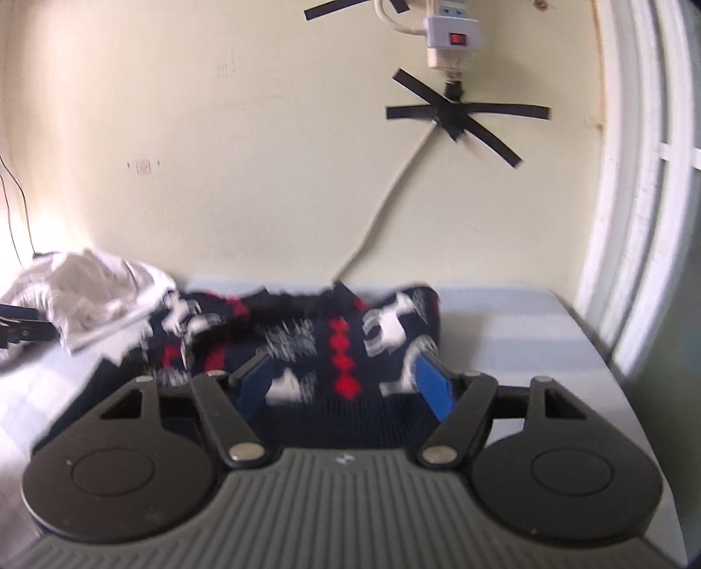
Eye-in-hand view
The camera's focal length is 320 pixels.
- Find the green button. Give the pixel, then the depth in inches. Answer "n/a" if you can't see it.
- n/a
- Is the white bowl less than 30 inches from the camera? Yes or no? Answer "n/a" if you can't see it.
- n/a
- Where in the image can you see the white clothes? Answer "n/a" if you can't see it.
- (88, 298)
